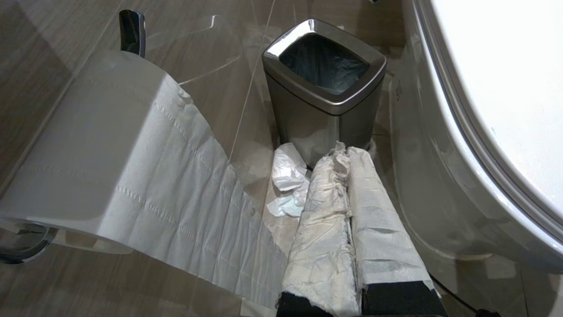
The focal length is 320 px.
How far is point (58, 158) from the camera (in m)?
0.152
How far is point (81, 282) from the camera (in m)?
0.256
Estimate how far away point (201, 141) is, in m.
0.229
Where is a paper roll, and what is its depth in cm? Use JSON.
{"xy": [126, 179], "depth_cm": 16.4}
